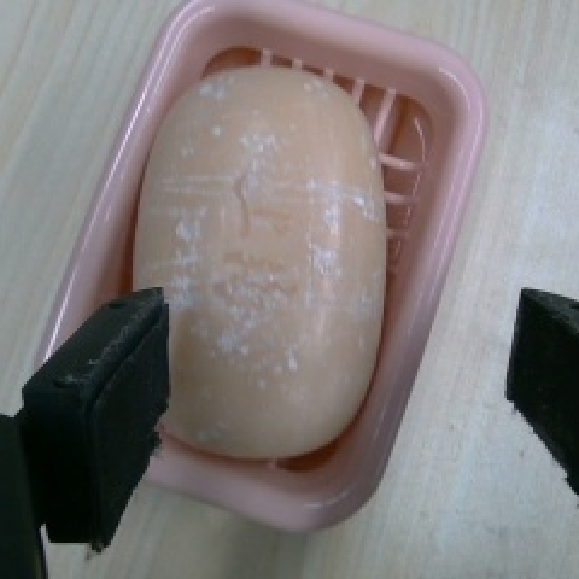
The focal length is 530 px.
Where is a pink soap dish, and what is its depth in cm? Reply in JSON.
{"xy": [408, 80], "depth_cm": 13.2}
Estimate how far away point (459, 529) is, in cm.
14.8
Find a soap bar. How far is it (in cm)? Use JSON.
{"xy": [261, 227], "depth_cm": 11.0}
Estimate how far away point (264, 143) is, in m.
0.112
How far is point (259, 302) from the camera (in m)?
0.109
